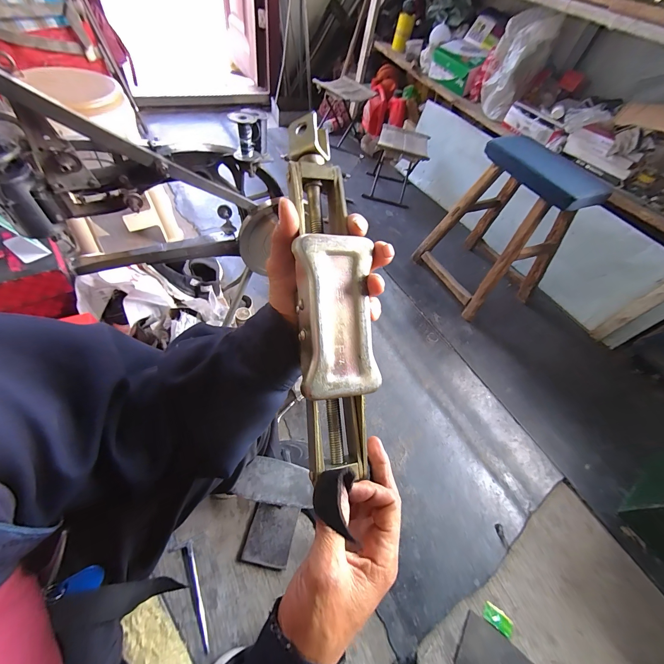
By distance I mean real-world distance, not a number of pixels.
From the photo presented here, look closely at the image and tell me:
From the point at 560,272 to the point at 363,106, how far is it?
118.5 centimetres

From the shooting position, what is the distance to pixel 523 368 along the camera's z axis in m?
0.973

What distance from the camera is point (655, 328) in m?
0.954

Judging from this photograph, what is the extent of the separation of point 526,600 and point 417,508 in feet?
0.916

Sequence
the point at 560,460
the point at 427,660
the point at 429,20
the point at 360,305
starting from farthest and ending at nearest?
the point at 429,20, the point at 560,460, the point at 427,660, the point at 360,305

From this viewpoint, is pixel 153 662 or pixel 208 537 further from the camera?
pixel 208 537

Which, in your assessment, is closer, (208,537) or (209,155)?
(209,155)

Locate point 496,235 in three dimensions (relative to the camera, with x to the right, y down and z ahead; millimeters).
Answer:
(698, -410, 1273)

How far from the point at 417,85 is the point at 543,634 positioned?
2.047 m

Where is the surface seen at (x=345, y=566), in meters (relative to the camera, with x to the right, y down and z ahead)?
(0.009, 0.162, 0.208)

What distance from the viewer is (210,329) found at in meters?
0.307

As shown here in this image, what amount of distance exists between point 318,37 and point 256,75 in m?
0.391

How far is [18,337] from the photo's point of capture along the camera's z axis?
24.0cm

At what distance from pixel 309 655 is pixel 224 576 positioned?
21.52 inches

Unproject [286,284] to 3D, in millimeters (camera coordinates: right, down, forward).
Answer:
(-41, -43, 272)

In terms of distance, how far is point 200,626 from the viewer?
0.547 m

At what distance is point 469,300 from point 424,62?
102.9cm

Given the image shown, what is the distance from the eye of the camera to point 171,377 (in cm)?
26.4

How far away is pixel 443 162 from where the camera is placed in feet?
4.460

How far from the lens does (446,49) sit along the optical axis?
1158 millimetres

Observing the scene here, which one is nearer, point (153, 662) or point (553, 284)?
point (153, 662)

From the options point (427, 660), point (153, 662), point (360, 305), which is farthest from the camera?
point (427, 660)

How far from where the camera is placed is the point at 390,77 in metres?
1.541
